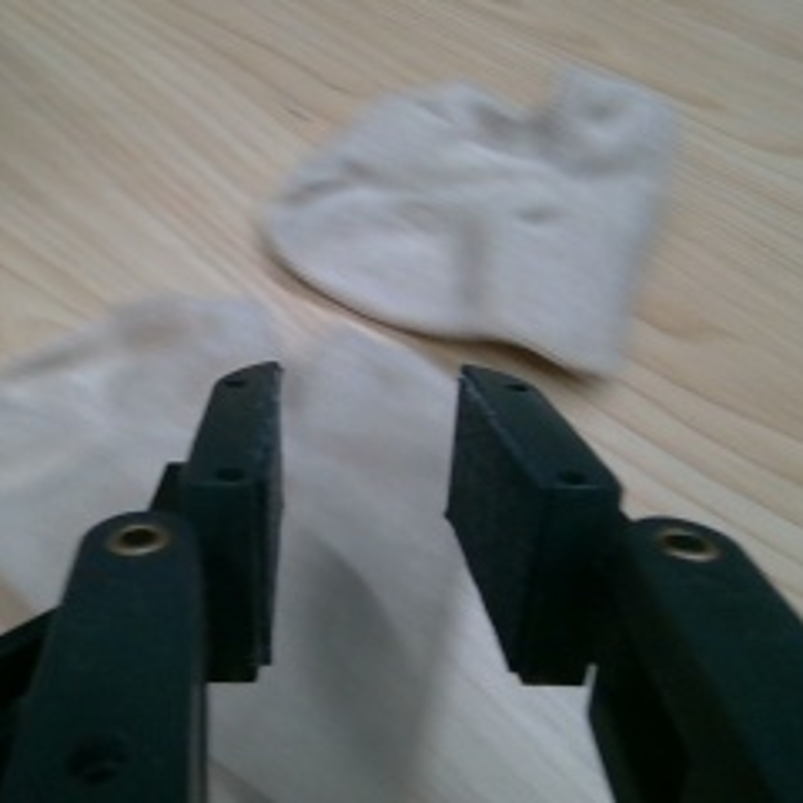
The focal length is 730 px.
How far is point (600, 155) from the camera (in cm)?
18.2
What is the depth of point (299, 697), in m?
0.123
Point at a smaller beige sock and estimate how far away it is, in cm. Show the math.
Location: (466, 219)
Edges: (315, 156), (647, 235)
Size in the image = √((647 − 315)² + (235 − 156)²) = 341 px
Real size ≈ 8.6 cm
Distance from the camera = focal length × real size / size in the image = 730 × 8.6 / 341 = 18.4 cm
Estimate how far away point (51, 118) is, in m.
0.216
